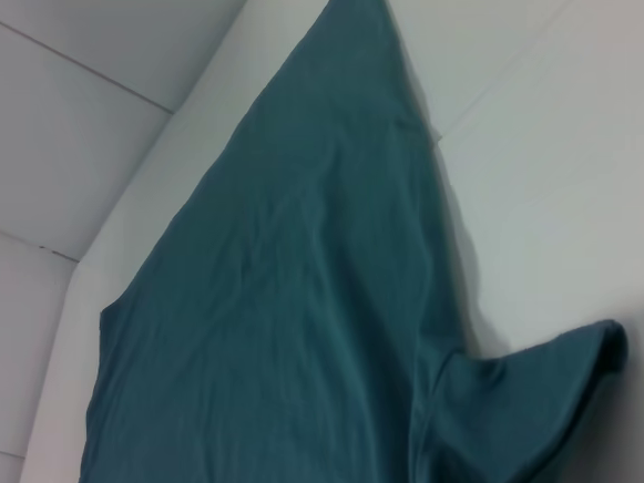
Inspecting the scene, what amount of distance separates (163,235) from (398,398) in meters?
0.531

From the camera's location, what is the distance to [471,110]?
352mm

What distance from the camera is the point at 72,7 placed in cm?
86.6

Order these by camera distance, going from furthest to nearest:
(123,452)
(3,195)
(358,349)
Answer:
(3,195), (123,452), (358,349)

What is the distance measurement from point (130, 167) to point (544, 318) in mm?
904

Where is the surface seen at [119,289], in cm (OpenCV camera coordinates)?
(-25.9, 6.2, 86.2)

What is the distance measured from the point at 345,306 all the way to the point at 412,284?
53 mm

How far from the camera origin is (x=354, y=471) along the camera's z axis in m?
0.301

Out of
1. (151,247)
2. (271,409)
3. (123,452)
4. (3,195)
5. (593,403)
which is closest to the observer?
(593,403)

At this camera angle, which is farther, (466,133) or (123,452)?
(123,452)

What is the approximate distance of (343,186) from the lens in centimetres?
43.8

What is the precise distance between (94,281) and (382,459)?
81.7 cm

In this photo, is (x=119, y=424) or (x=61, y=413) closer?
(x=119, y=424)

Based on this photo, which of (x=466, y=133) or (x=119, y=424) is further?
(x=119, y=424)

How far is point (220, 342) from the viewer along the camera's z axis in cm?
51.0

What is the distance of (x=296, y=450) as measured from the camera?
0.355 m

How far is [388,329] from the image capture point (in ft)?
1.071

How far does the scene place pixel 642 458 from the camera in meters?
0.204

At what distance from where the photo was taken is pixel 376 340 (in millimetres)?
331

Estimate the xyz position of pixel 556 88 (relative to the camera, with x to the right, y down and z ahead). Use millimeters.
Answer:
(105, -69, 303)

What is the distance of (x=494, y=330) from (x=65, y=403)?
2.385 feet

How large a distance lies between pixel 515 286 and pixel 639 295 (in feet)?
0.182

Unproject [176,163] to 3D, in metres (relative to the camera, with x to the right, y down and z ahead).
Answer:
(-0.186, -0.100, 0.863)
